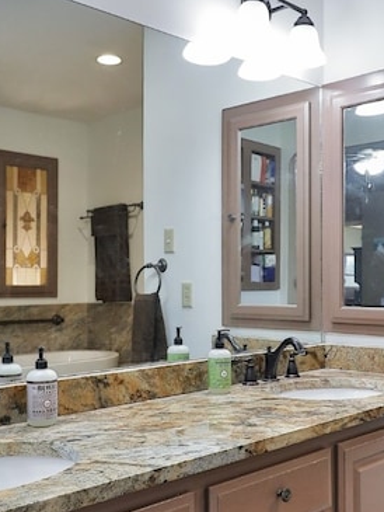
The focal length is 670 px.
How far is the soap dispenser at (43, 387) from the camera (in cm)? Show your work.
Edges: (41, 347), (43, 426)
Actual size: about 18.3 cm
Apparent size = sqrt((43 - 41)^2 + (426 - 347)^2) = 79 px
Depth = focal length * actual size / apparent size = 670 * 18.3 / 79 = 155.2 cm
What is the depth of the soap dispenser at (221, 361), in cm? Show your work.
Edges: (219, 338), (219, 390)
Actual size: about 15.9 cm
Apparent size = 390 - 338 = 52 px
Depth = focal length * actual size / apparent size = 670 * 15.9 / 52 = 204.9 cm
